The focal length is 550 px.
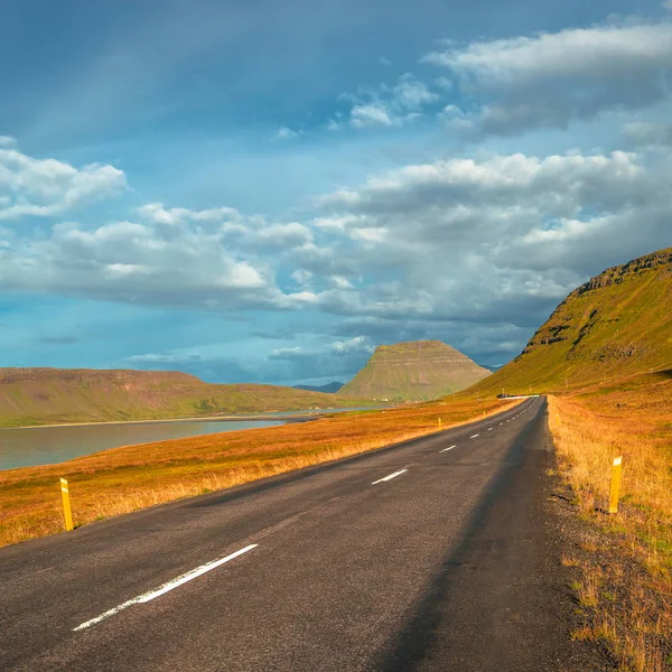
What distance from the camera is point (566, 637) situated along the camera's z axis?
5.73 metres

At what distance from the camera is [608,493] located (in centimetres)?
1416

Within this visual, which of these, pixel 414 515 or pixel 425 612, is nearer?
pixel 425 612

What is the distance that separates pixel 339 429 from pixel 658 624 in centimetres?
7436

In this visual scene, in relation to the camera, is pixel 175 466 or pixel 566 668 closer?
pixel 566 668

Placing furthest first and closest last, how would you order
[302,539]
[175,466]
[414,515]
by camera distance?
[175,466]
[414,515]
[302,539]

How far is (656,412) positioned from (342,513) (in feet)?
191

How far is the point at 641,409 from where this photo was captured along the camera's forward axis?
218ft

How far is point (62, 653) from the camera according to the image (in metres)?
5.35

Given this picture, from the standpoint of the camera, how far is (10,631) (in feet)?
19.8

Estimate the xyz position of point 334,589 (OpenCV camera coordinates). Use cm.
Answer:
(-2, 326, 705)

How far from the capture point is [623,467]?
20141mm

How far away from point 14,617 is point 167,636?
7.34ft

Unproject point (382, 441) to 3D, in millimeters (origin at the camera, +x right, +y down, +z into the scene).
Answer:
(3027, 6893, 35750)

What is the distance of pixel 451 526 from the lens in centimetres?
1070

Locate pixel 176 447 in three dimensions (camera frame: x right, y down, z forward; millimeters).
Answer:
(-22115, 15442, 76062)

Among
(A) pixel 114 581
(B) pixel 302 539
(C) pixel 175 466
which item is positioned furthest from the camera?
(C) pixel 175 466

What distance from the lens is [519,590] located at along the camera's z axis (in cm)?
713

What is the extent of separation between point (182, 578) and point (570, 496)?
10389 millimetres

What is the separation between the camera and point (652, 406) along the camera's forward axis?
2657 inches

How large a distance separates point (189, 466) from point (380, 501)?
3833 cm

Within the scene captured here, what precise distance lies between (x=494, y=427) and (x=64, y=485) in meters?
37.9

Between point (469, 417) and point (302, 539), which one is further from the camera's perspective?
point (469, 417)
